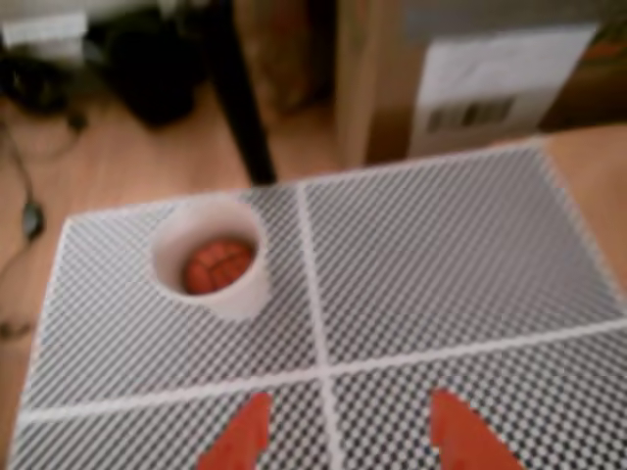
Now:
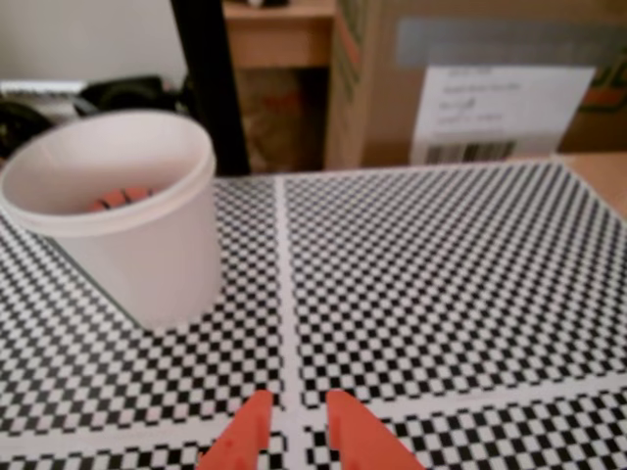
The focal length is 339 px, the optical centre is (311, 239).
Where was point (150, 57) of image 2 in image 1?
out of view
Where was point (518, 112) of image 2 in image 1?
[518, 72]
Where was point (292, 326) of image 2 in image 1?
[316, 312]
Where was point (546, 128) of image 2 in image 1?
[544, 83]
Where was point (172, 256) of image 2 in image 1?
[243, 291]
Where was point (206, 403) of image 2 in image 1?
[270, 362]
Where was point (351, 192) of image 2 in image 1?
[354, 198]
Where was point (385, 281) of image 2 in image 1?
[378, 276]
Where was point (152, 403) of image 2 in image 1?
[239, 364]
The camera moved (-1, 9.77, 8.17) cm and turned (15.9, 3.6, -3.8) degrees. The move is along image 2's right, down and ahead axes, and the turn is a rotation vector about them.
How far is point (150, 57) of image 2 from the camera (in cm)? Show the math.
Match in image 1: out of view, so can't triangulate
Depth by eye ≈ 133.2 cm
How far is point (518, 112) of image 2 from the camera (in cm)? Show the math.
Match in image 1: (518, 72)
Lens distortion: small
Corrected for the turn = (518, 72) rotated by (-15.9, -3.6, 3.8) degrees = (481, 192)
Parallax in y = 192 − 112 = 80 px
Pixels from centre = 192 − 239 = -47 px
Depth = (focal length × move down − pixels from centre × move ahead) ÷ parallax = (339 × 9.77 − (-47) × 8.17) ÷ 80 = (3312.03 − (-383.99)) ÷ 80 = 3696.02 ÷ 80 = 46.2 cm
